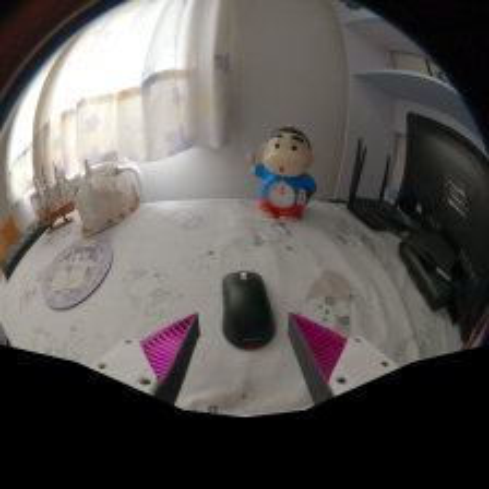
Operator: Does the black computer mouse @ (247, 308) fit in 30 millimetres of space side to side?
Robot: No.
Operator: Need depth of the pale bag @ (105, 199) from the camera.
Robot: Approx. 0.379 metres.
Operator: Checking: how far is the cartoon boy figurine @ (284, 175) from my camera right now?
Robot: Approx. 0.389 metres.
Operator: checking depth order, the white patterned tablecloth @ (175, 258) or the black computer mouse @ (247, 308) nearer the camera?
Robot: The black computer mouse.
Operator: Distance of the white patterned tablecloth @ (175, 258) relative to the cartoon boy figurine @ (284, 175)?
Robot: Approx. 0.281 metres.
